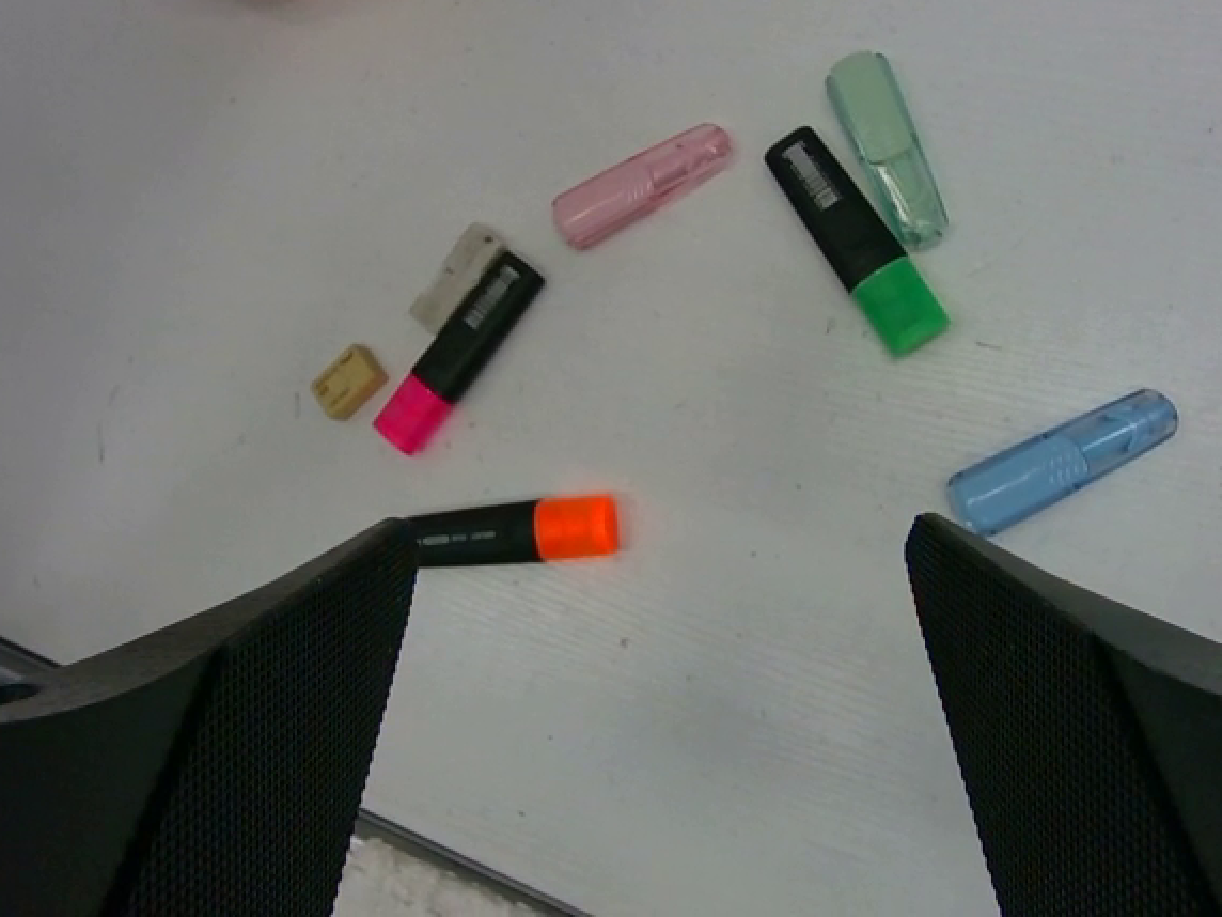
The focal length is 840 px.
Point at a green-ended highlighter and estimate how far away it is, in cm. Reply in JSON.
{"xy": [849, 231], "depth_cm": 33.8}
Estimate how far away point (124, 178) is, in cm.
47.8
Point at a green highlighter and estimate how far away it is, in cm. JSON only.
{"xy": [862, 88], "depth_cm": 34.5}
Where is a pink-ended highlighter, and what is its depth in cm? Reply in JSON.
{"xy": [667, 169], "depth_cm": 36.9}
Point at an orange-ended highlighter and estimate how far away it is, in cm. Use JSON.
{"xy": [558, 526], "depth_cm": 36.0}
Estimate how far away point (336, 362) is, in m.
0.408
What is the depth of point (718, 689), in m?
0.349
